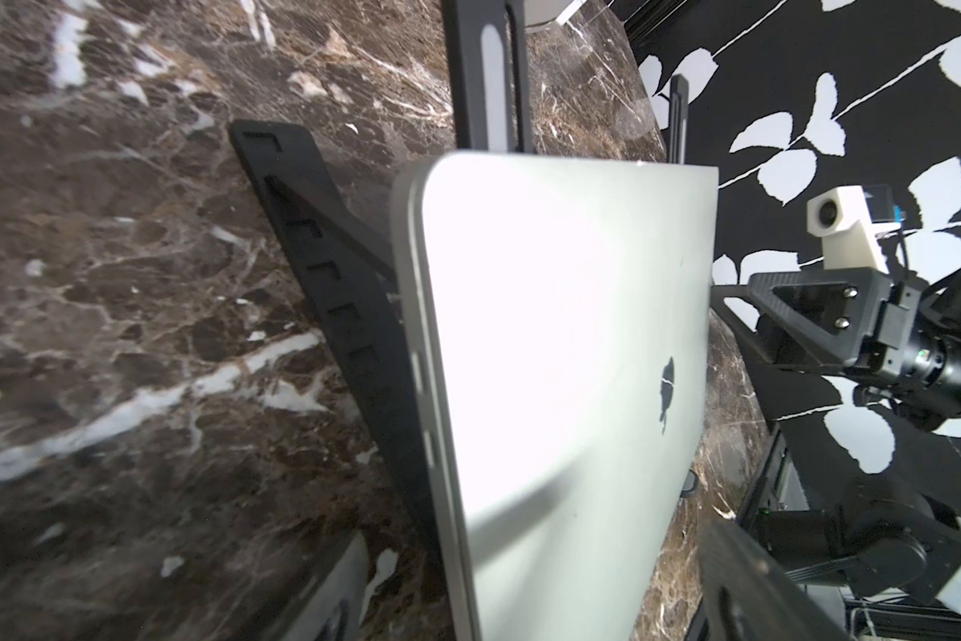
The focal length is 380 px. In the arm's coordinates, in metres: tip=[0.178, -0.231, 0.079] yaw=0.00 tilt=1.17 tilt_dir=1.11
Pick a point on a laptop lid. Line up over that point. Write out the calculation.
Laptop lid: at (547, 354)
Where the gripper would land: (523, 547)
Error right in the picture ≈ -0.012 m (measured in the arm's xy plane; from this camera angle, the point appears right of the landing spot)
Error up in the picture ≈ 0.040 m
Picture right, in the arm's axes = (cos(yaw), sin(yaw)) = (cos(0.00), sin(0.00)) = (1.000, 0.000)
Picture up, in the arm's axes = (-sin(yaw), cos(yaw)) = (0.000, 1.000)
Move = error right * picture right + error up * picture up = -0.012 * (1.000, 0.000) + 0.040 * (0.000, 1.000) = (-0.012, 0.040) m
New position = tip + move = (0.178, -0.231) + (-0.012, 0.040) = (0.166, -0.191) m
Length of the move = sqrt((-0.012)^2 + 0.040^2) = 0.042 m
Lined up already (within 0.02 m)? 0.042 >= 0.02, so no
